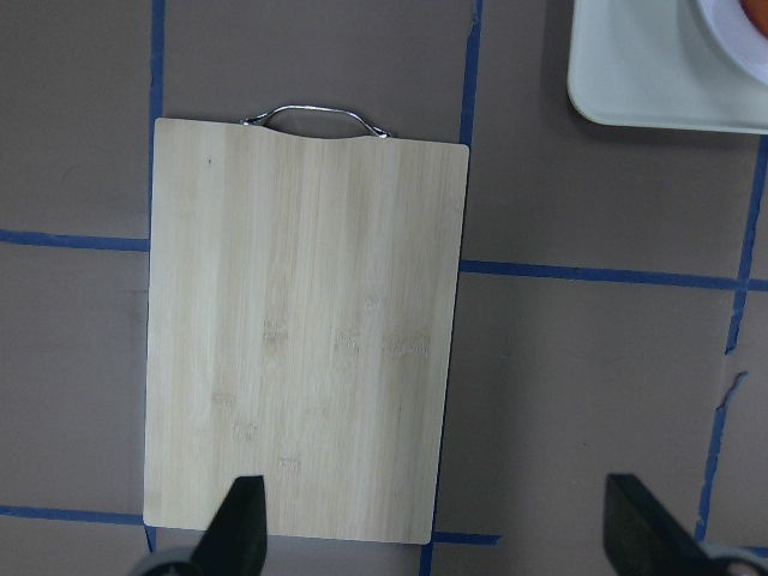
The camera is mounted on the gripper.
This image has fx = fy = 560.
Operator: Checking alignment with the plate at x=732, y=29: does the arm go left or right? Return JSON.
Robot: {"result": "right"}
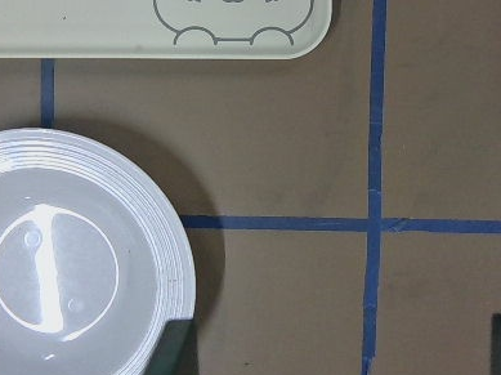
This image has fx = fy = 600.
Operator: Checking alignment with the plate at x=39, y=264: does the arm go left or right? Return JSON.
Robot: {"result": "left"}
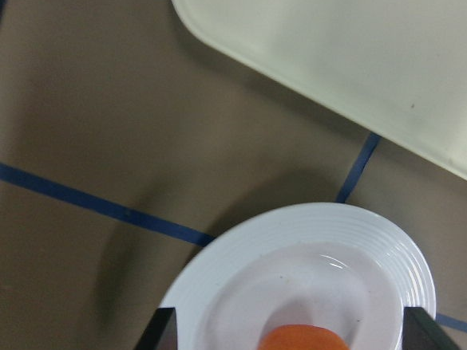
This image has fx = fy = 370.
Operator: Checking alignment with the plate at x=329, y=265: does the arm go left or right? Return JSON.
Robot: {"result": "right"}
